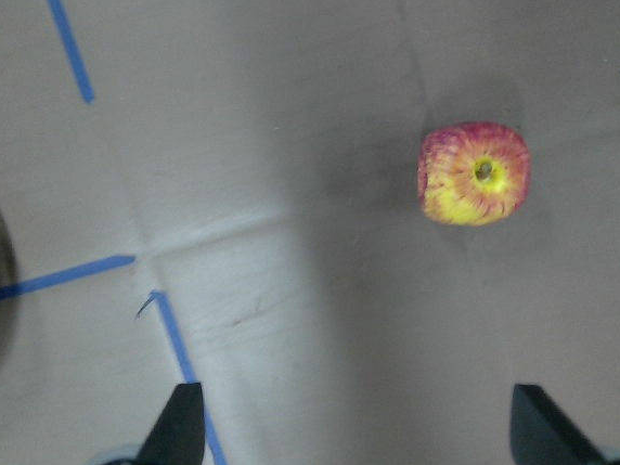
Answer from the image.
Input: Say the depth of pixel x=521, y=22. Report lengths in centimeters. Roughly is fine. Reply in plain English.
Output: Pixel x=521, y=22 lies at roughly 35 centimeters from the camera.
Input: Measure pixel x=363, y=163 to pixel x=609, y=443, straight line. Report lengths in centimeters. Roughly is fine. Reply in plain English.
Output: Going straight from pixel x=363, y=163 to pixel x=609, y=443 covers 30 centimeters.
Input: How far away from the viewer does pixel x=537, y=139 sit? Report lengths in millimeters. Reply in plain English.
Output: Pixel x=537, y=139 lies at roughly 366 millimeters from the camera.
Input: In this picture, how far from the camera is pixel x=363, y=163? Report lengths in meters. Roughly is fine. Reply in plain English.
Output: The distance between the lens and pixel x=363, y=163 is 0.37 meters.
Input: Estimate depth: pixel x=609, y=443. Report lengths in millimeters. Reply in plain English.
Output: Relative to the camera, pixel x=609, y=443 sits at a depth of 398 millimeters.
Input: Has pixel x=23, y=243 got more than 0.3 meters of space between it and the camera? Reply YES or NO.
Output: YES
